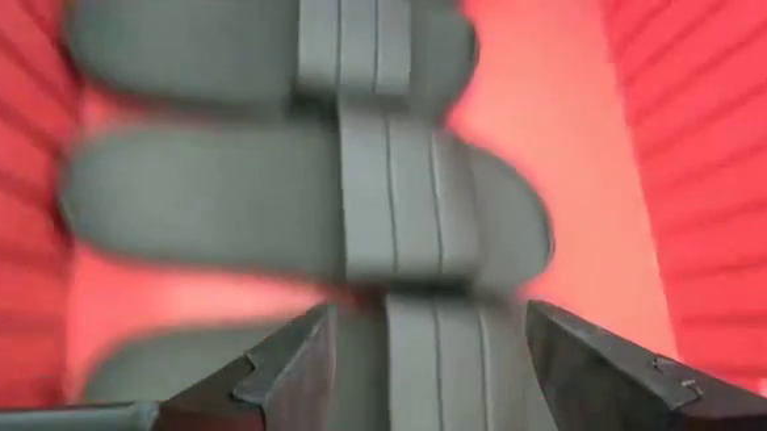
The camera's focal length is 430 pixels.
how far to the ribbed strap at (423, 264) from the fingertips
0.12m
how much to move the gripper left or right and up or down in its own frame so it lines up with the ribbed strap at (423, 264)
right 0.01m, then down 0.03m
